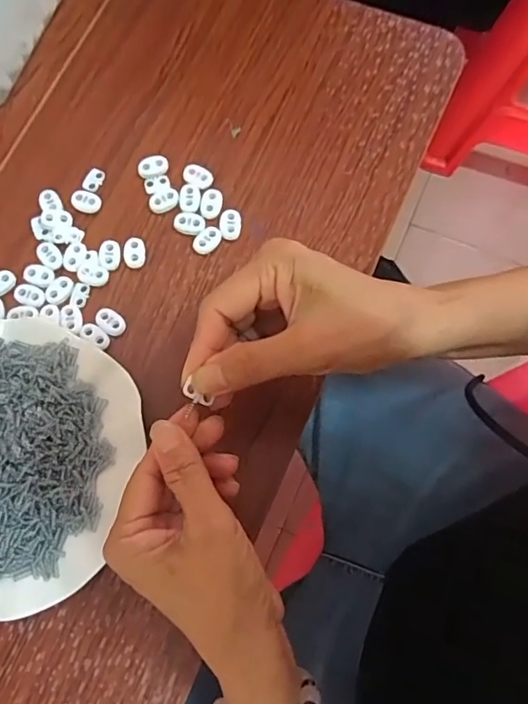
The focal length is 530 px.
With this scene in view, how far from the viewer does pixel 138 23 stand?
450mm

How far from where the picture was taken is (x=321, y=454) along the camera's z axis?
1.678 feet

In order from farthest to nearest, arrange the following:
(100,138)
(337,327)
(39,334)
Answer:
(100,138) > (39,334) > (337,327)

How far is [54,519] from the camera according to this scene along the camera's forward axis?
0.297m

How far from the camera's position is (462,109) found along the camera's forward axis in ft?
3.331

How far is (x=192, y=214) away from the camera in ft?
1.284

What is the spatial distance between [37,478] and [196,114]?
0.304 metres

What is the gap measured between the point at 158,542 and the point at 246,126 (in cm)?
32.5

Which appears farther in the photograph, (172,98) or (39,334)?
(172,98)

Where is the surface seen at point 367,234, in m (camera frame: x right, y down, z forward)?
(0.069, -0.082, 0.416)

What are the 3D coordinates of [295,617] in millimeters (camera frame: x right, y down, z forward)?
(24, 234, 452)

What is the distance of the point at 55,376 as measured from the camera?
324 mm

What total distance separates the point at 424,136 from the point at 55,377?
333mm

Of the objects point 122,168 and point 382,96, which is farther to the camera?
point 382,96

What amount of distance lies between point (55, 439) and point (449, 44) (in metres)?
0.431

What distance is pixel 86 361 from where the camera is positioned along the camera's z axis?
0.331 metres

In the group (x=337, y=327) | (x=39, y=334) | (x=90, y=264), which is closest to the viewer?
(x=337, y=327)

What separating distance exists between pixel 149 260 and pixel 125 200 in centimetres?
5.4

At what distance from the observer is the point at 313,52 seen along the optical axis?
0.464 m

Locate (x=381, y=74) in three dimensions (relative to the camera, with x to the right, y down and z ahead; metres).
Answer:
(0.084, -0.214, 0.464)

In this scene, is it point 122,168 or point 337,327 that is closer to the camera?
point 337,327

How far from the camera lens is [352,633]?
416 mm

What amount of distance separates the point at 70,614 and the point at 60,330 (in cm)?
18.2
